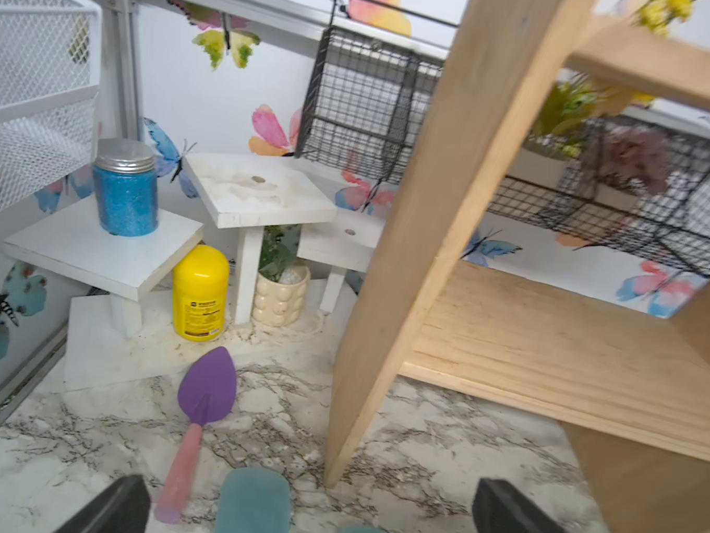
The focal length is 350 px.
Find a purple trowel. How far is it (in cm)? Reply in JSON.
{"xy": [208, 382], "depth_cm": 46.0}
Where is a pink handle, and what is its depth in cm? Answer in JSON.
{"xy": [174, 495], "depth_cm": 34.4}
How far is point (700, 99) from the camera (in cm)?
17.2
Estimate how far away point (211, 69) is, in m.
0.52
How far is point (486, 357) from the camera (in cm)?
30.7
